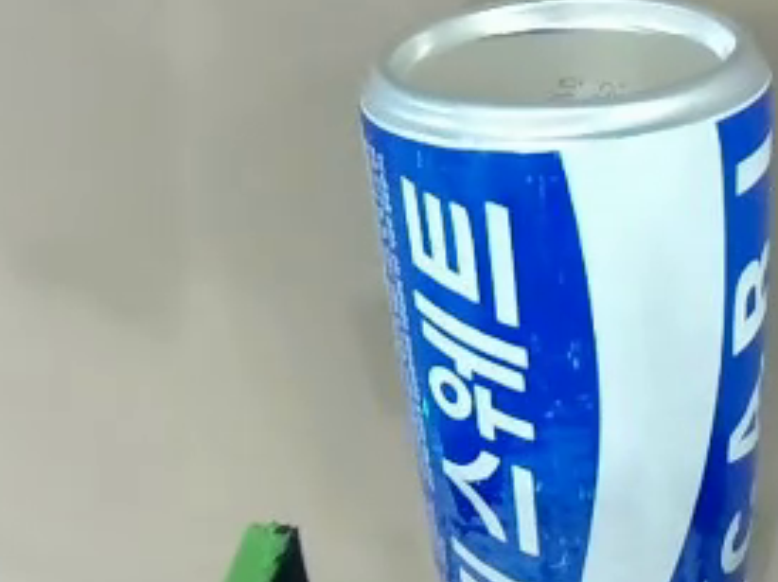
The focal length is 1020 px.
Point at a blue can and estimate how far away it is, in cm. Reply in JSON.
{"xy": [569, 149], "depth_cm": 10.8}
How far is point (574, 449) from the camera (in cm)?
12.5
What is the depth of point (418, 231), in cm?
11.9
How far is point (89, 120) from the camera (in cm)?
19.3
